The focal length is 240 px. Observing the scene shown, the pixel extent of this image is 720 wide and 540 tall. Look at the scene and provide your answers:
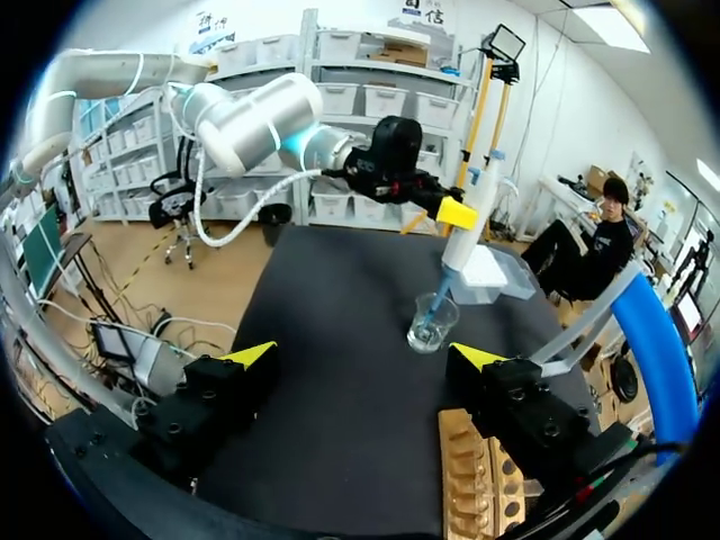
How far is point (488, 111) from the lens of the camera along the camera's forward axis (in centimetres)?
163.5

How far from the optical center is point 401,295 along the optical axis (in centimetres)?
46.1

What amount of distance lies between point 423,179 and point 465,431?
1.058 feet

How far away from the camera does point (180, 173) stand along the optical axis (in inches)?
51.99

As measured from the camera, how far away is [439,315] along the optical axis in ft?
1.128

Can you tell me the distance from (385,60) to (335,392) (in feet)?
5.704

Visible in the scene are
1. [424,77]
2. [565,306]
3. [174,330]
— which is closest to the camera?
[174,330]

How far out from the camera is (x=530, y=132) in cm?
170.6

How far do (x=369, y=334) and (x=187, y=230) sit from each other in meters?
1.929

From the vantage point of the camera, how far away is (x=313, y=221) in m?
1.919

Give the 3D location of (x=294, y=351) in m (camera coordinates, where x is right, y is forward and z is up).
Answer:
(-0.111, 0.344, -0.140)

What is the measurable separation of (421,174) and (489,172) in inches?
4.05

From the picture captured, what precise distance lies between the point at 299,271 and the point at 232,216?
173.7cm

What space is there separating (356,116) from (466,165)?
834mm

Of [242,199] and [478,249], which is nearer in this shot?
[478,249]

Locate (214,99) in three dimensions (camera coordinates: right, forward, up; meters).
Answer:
(-0.233, 0.246, 0.252)

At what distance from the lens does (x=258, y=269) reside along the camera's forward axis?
61.13 inches

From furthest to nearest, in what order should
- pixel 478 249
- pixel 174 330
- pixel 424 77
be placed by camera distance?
1. pixel 424 77
2. pixel 174 330
3. pixel 478 249

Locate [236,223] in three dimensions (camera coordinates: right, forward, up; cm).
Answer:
(-119.7, 197.9, 36.9)

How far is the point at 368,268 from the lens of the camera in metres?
0.514

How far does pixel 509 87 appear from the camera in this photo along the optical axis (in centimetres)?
117.0

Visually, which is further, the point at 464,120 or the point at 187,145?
the point at 464,120

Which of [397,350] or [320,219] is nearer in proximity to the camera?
[397,350]
